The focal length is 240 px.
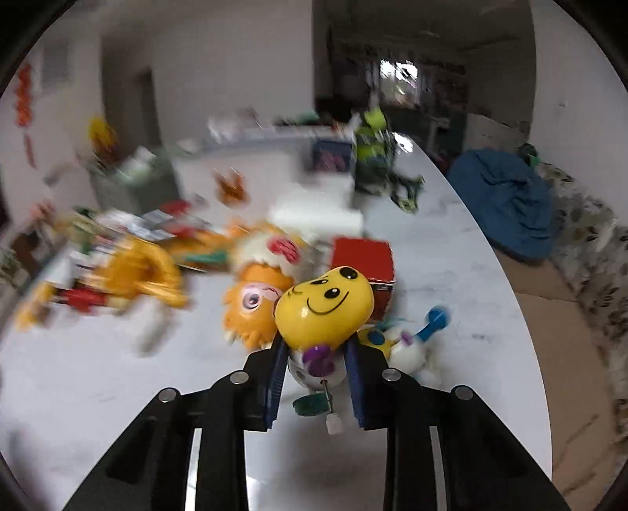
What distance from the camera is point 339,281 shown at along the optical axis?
0.110m

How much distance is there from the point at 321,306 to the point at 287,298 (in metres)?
0.017

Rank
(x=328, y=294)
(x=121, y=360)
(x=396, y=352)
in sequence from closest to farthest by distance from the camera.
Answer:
1. (x=328, y=294)
2. (x=396, y=352)
3. (x=121, y=360)

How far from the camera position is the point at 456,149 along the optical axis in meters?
2.694

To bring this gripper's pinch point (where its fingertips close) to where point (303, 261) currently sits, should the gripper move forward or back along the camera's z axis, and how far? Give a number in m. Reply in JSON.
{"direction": "forward", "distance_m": 0.061}

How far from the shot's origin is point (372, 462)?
0.377 feet

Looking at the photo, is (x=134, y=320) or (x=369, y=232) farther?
(x=369, y=232)

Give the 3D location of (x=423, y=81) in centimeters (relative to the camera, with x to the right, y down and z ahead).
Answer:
(212.4, -380.2, 330.5)

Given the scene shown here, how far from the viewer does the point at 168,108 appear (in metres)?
2.362

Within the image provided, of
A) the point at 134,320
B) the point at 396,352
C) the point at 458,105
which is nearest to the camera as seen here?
the point at 396,352

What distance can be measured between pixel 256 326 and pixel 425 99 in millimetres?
5427

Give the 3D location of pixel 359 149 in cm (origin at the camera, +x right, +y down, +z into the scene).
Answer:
(7.3, -20.8, 36.7)

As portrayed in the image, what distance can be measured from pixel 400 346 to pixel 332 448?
8.0cm

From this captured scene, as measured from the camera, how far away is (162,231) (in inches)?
9.53

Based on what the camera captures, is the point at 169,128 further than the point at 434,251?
Yes

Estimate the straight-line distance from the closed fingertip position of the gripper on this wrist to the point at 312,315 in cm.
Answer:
3.4

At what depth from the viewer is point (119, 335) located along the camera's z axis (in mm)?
181

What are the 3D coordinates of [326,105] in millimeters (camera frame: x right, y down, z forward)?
(125, -2111, 2514)

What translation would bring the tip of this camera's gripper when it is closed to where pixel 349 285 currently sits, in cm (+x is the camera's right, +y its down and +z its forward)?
(1.4, -3.1, -2.1)

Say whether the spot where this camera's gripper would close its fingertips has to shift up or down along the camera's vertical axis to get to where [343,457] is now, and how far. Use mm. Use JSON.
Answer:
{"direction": "down", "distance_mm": 80}

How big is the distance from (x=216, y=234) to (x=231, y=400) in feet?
0.727

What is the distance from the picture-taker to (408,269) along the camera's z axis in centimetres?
25.2

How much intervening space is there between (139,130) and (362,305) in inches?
161.48

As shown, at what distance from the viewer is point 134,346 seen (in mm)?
174

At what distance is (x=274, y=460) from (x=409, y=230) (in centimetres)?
30.9

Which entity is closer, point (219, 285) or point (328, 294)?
point (328, 294)

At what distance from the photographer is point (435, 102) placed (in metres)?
3.583
